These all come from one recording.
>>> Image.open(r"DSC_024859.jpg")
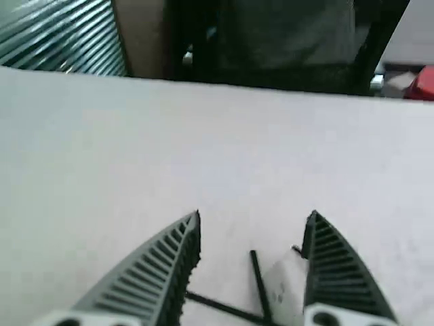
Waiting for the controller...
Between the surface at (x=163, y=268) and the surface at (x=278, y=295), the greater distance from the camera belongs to the surface at (x=278, y=295).
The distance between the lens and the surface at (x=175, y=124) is 345 mm.
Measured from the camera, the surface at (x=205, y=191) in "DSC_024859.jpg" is 279 mm away.
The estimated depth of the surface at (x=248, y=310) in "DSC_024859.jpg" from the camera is 210 mm.
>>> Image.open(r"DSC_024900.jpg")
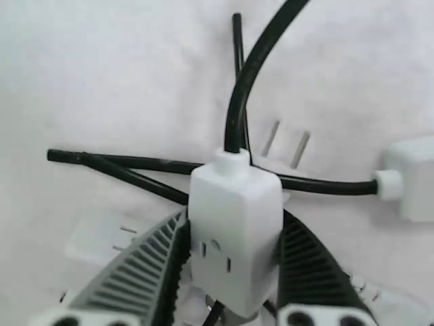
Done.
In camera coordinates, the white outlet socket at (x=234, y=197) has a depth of 95 mm.
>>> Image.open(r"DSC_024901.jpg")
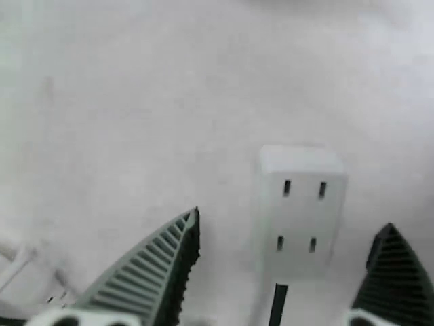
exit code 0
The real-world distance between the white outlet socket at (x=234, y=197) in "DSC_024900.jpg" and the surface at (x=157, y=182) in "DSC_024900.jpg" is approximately 37 mm.
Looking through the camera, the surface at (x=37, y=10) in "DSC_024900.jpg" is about 99 mm away.
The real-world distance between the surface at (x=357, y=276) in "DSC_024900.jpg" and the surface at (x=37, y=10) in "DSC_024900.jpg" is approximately 157 mm.
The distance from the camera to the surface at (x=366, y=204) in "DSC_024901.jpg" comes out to 126 mm.
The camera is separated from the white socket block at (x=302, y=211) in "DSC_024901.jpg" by 116 mm.
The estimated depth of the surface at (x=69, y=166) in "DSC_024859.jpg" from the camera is 301 mm.
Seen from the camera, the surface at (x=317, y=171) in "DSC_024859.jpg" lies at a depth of 294 mm.
